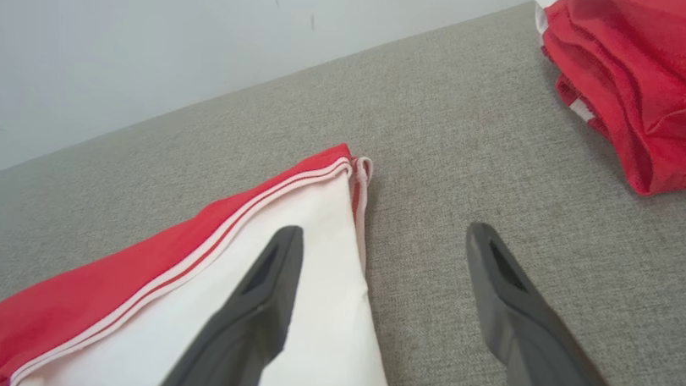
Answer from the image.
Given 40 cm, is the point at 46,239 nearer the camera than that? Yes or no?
yes

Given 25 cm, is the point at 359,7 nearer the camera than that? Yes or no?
no

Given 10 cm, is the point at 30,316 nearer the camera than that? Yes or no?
no

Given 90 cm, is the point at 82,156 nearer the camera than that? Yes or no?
yes

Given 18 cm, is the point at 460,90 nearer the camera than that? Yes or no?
no

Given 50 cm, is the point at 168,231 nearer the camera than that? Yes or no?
yes

